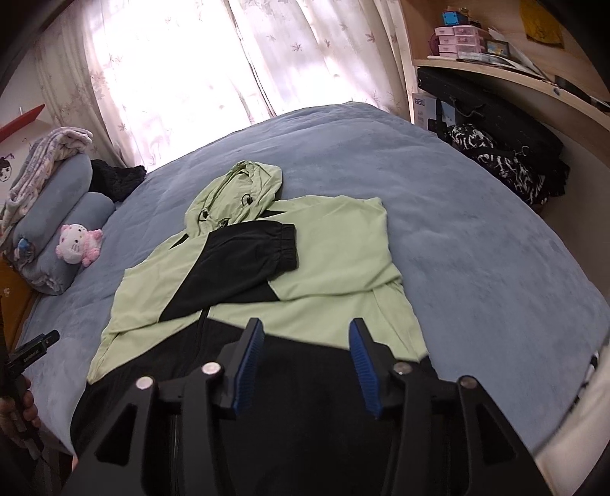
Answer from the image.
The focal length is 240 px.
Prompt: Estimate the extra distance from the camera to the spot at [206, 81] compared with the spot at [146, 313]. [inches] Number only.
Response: 22.6

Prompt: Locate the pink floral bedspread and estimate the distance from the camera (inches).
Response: not in view

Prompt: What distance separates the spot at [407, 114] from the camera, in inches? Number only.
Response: 41.3

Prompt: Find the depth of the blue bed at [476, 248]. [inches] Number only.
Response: 11.0

